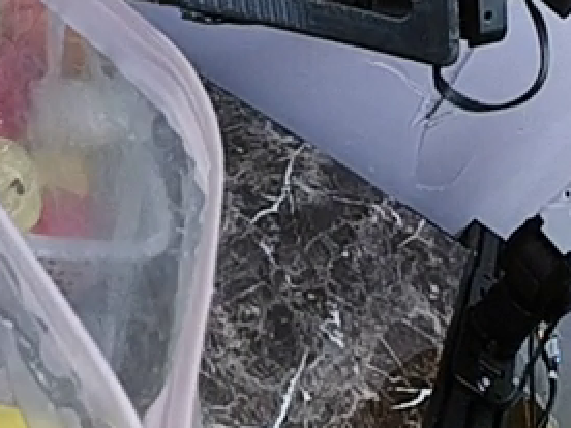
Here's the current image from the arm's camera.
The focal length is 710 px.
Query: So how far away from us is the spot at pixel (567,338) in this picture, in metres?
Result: The spot at pixel (567,338) sits about 0.796 m away.
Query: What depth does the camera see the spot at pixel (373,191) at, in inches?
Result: I'd estimate 33.0 in.
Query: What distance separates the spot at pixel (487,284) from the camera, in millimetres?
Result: The spot at pixel (487,284) sits about 776 mm away.
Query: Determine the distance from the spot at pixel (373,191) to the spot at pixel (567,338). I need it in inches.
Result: Around 11.5 in.
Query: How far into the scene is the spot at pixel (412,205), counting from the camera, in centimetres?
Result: The spot at pixel (412,205) sits about 93.0 cm away.
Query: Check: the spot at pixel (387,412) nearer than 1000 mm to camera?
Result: Yep.
